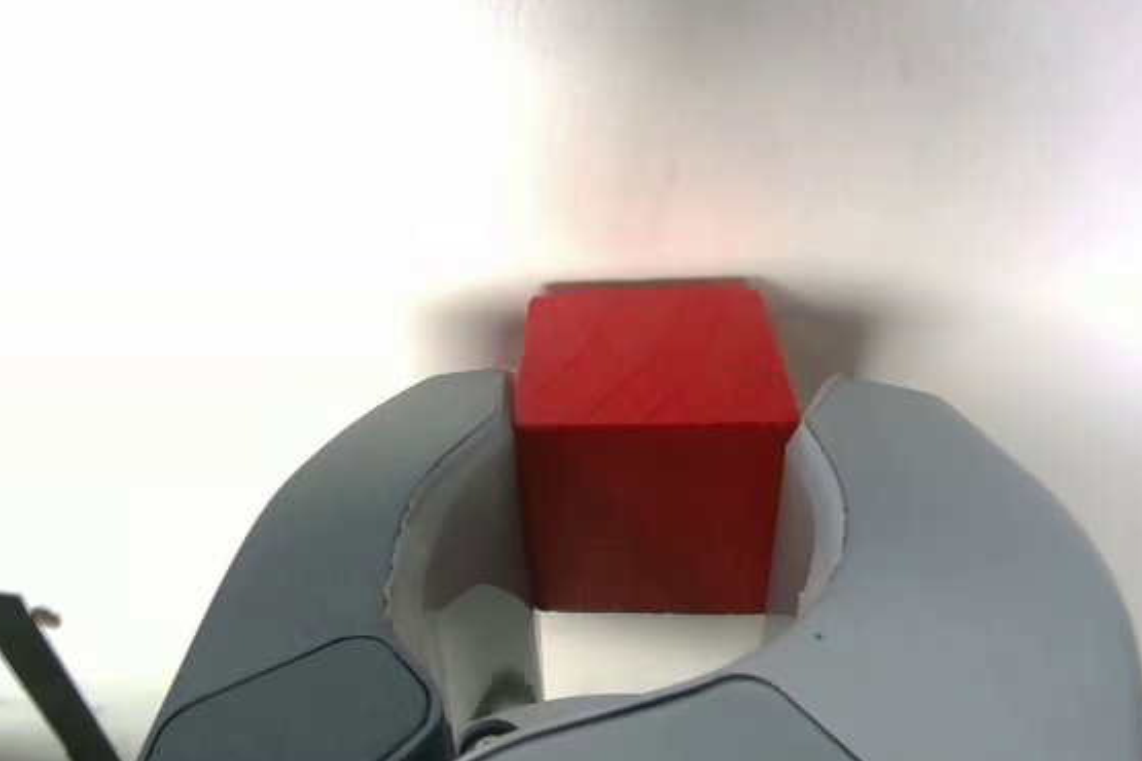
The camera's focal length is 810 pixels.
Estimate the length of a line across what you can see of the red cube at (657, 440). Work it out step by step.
Physical size ≈ 5.6 cm
Edge pixels: (657, 284), (657, 611)
Size in the image = 611 − 284 = 327 px
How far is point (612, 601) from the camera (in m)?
0.124
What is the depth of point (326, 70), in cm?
13.1
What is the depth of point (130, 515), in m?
0.203
